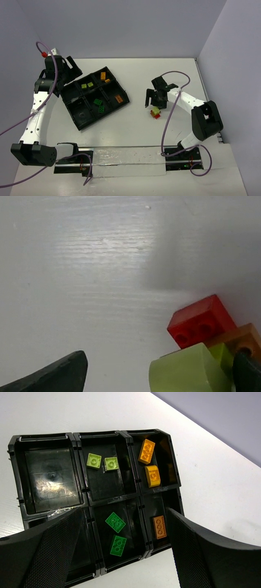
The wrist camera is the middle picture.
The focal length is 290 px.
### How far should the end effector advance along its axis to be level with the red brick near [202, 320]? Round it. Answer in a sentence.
Counting only the direction the gripper points, the red brick near [202, 320] is ahead of the jaw tips by 1 inch.

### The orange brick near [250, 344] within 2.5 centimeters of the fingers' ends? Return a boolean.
False

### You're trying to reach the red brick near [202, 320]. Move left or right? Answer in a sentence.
To line up with the red brick near [202, 320], the gripper must shift right.

